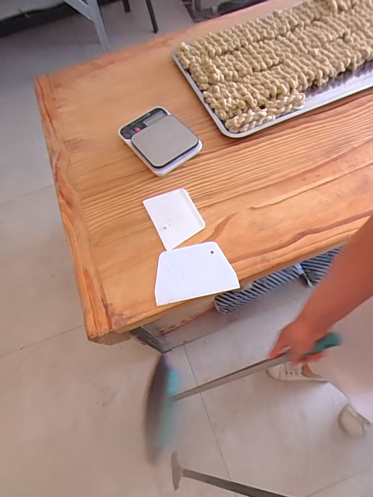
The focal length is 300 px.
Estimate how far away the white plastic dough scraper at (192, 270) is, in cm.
57.3
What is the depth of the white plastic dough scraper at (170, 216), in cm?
62.7
